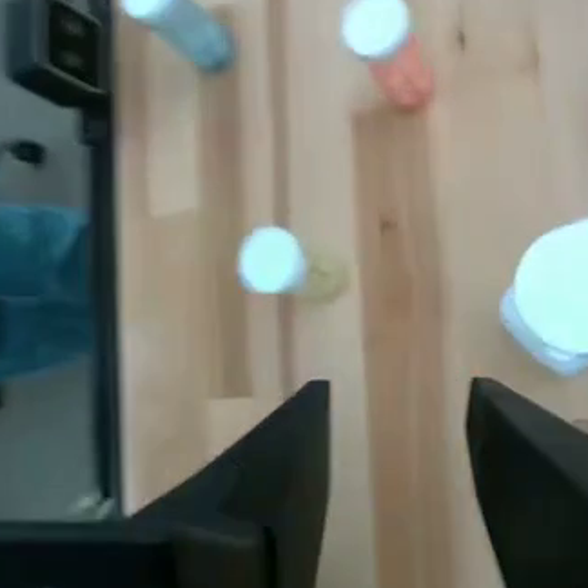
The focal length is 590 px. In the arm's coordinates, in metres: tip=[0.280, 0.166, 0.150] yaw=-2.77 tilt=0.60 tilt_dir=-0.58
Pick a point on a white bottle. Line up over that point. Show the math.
White bottle: at (579, 300)
Spot straight below the gripper: (504, 387)
Gap right in the picture ≈ 0.032 m
Gap up in the picture ≈ 0.027 m
Picture right, in the arm's axes = (cos(yaw), sin(yaw)) = (cos(-2.77), sin(-2.77)) = (-0.932, -0.363)
Picture up, in the arm's axes = (-sin(yaw), cos(yaw)) = (0.363, -0.932)
Move = gap right * picture right + gap up * picture up = 0.032 * (-0.932, -0.363) + 0.027 * (0.363, -0.932) = (-0.020, -0.037) m
New position = tip + move = (0.280, 0.166) + (-0.020, -0.037) = (0.260, 0.129) m
Distance to move = sqrt((-0.020)^2 + (-0.037)^2) = 0.042 m
Lined up before the move (within 0.02 m)? 0.042 >= 0.02, so no
